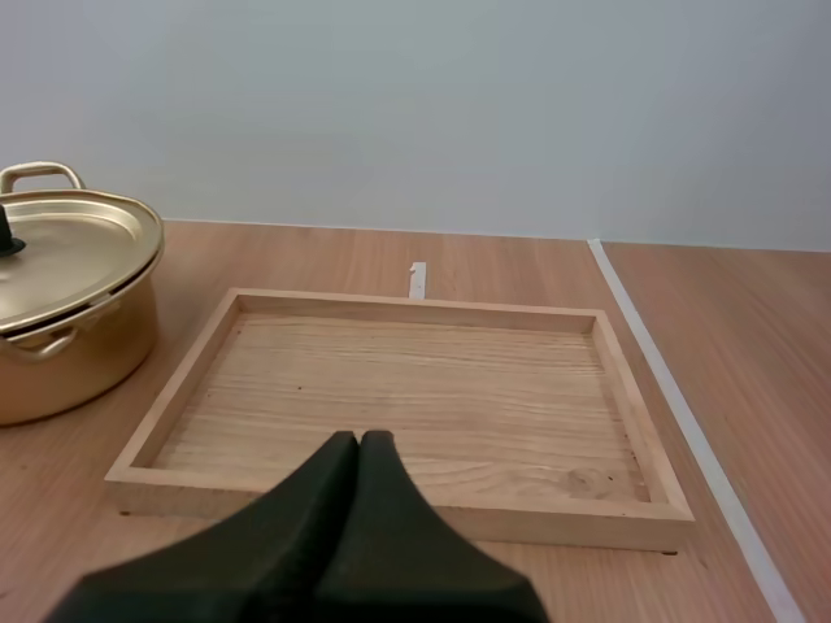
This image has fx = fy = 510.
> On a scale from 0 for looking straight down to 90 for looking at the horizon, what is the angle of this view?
~54 deg
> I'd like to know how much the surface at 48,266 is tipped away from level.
~7 deg
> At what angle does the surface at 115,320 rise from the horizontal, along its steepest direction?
~75 deg
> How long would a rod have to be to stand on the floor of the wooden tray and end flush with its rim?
~1.5 cm
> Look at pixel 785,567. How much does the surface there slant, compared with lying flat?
~0 deg
